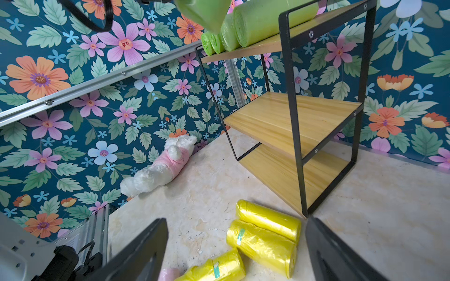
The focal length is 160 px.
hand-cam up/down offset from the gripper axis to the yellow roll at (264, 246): Down 0.213 m.
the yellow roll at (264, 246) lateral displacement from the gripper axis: Right 0.059 m.
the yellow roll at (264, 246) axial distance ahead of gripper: 0.115 m.
